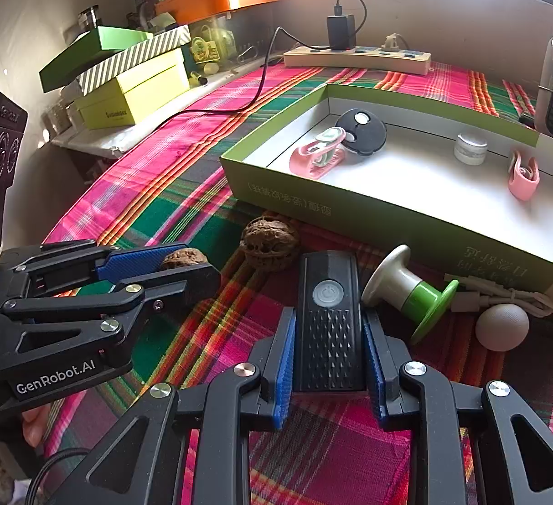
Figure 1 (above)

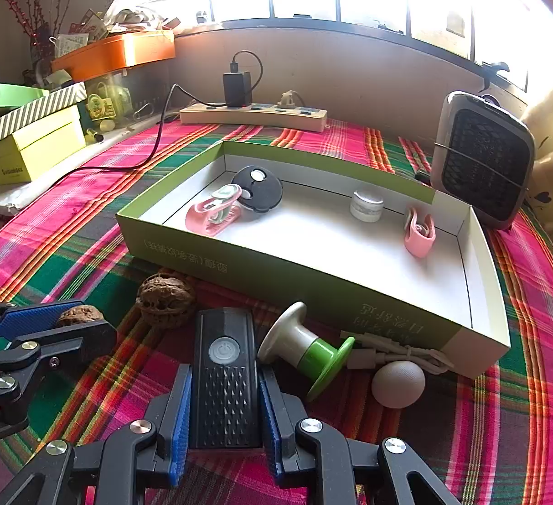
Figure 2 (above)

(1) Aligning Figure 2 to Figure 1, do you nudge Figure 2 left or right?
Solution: right
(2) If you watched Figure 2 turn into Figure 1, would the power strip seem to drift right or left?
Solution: right
